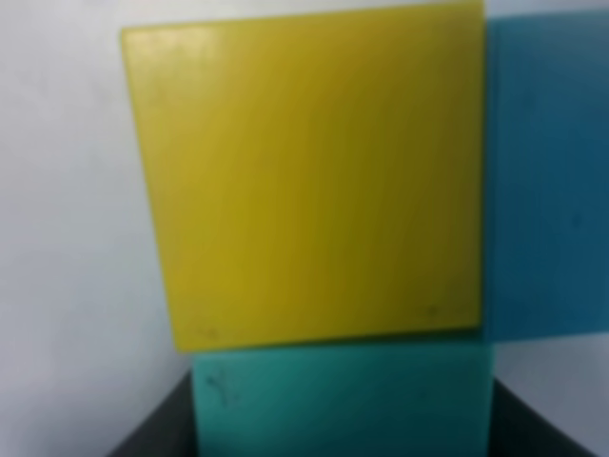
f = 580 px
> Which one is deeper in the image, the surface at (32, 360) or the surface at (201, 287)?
the surface at (32, 360)
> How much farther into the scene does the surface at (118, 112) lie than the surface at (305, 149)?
3 cm
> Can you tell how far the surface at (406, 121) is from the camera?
8 cm
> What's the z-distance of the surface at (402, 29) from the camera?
8 cm
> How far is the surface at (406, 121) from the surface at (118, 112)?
6 cm
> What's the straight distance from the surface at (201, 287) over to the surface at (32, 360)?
6 cm
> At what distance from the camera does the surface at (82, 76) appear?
11 cm
